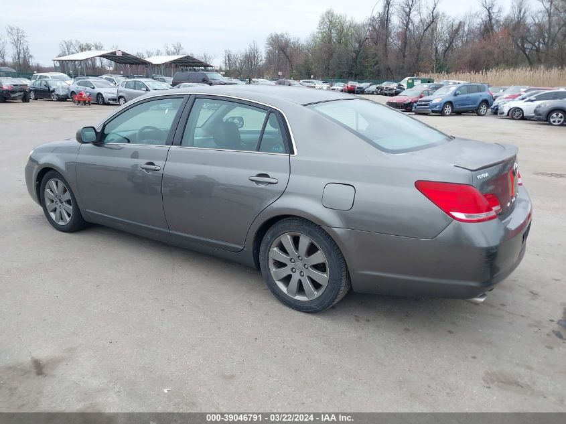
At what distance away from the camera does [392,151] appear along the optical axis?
10.9ft

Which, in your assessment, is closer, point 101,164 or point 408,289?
point 408,289

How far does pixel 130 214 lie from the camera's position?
4512 millimetres

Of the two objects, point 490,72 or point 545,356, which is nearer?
point 545,356

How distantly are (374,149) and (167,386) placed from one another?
2.00 metres

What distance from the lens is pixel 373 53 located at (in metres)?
76.6

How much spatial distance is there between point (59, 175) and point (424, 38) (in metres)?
79.5

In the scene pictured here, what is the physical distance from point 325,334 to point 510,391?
46.2 inches

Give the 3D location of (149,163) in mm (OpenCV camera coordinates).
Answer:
(-1185, -429, 4242)

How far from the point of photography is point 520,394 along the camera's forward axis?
2.69 metres

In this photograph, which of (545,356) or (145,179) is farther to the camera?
(145,179)

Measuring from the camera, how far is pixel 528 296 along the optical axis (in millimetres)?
3875

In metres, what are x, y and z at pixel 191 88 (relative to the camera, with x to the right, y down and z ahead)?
(-0.83, -1.12, 4.34)

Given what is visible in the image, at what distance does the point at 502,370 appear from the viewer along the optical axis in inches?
115

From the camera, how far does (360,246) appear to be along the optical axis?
125 inches

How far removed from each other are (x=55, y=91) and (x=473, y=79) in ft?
118

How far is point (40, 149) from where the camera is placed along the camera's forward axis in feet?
17.5

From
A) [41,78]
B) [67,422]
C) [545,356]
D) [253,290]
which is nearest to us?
[67,422]

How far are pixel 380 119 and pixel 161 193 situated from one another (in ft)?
6.49

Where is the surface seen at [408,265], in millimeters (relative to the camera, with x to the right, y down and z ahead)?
(805, 342, 3049)

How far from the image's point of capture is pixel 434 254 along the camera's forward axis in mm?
2953

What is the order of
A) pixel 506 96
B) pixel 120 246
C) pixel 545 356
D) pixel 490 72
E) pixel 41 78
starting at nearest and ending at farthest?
pixel 545 356 → pixel 120 246 → pixel 506 96 → pixel 41 78 → pixel 490 72

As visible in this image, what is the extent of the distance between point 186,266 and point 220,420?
2124 mm
